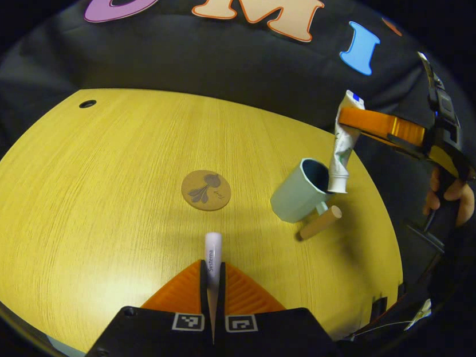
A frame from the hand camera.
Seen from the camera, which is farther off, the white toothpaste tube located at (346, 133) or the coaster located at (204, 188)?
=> The coaster, by depth.
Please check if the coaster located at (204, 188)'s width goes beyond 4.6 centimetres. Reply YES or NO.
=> YES
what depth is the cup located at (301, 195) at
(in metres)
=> Estimated at 0.249 metres.
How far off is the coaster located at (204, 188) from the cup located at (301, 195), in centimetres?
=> Roughly 15.8 centimetres.
